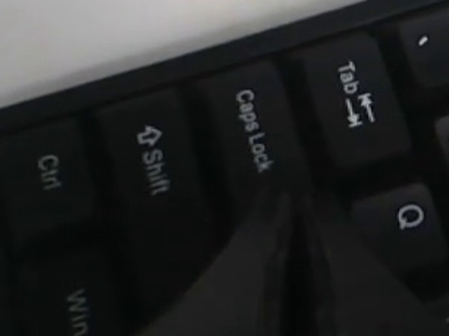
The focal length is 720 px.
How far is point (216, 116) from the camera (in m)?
0.132
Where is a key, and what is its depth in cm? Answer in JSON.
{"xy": [41, 166], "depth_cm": 13.2}
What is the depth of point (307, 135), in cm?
13.0
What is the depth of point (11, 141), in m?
0.135
